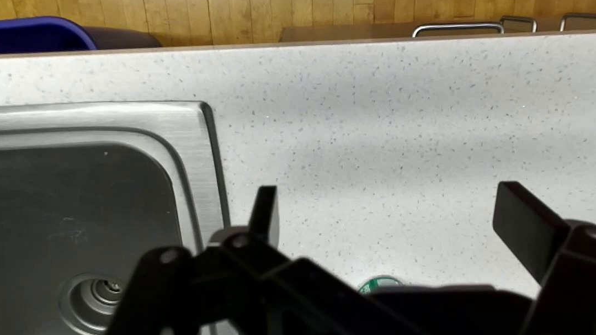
When you look at this picture and think about how far things are from the camera, which would you say is nearer, the spot at pixel [552, 3] or the spot at pixel [411, 146]? Answer: the spot at pixel [411, 146]
When you look at this picture and think about how far things are from the camera, which would you say is nearer, the spot at pixel [35, 12] or the spot at pixel [89, 331]? Answer: the spot at pixel [89, 331]
When you look at this picture and think about how far things are from the camera, which would you say is nearer, the spot at pixel [537, 120] or the spot at pixel [75, 234]? Answer: the spot at pixel [537, 120]
